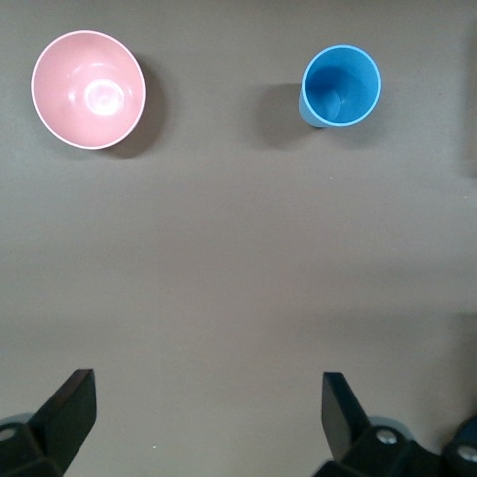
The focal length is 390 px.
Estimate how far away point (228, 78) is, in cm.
50.2
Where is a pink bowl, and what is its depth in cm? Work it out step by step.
Pixel: (88, 81)
Endpoints: (88, 31), (88, 148)
Span in the image = 148 - 31 = 117 px
Real span ≈ 13.4 cm
Depth = focal length · real span / span in the image = 390 · 13.4 / 117 = 44.7 cm
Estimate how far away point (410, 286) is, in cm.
54.3
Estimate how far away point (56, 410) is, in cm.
11.9
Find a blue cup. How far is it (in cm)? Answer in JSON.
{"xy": [342, 79], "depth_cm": 46.4}
